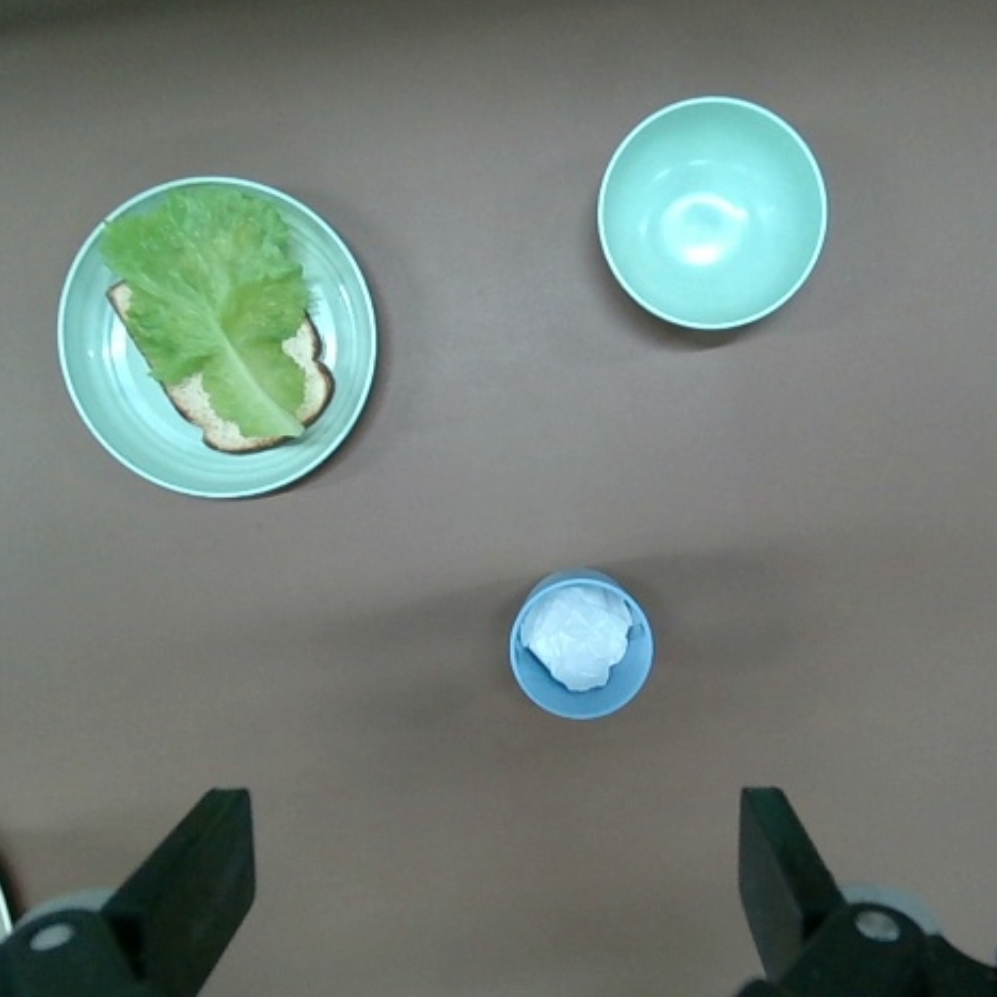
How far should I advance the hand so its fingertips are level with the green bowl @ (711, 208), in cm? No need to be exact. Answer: To be level with the green bowl @ (711, 208), the gripper must still advance 38 centimeters.
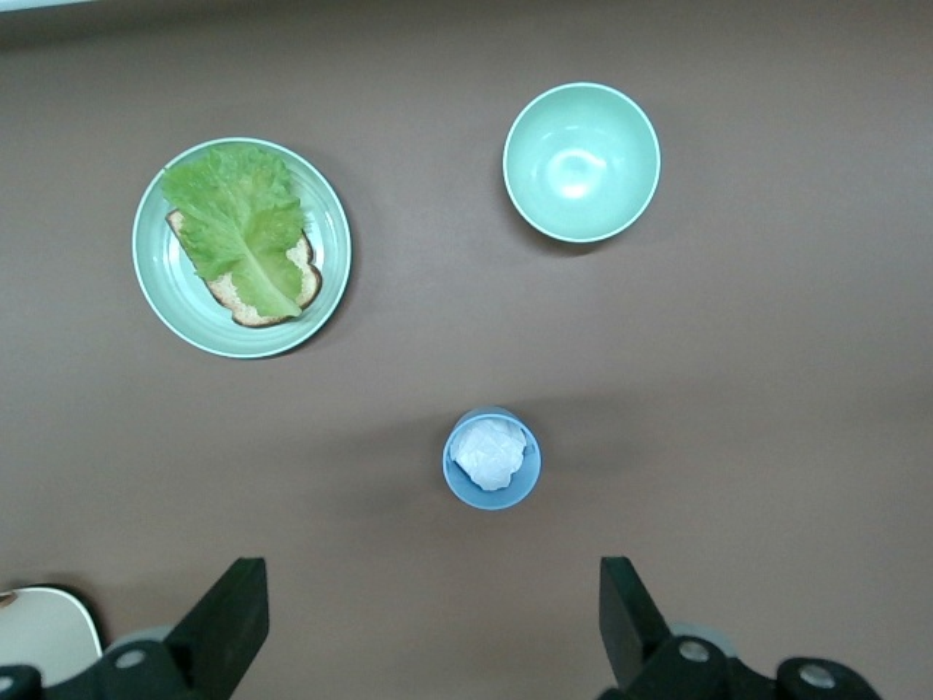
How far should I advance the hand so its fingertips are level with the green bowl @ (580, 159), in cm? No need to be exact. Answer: To be level with the green bowl @ (580, 159), the gripper must still advance 38 centimeters.
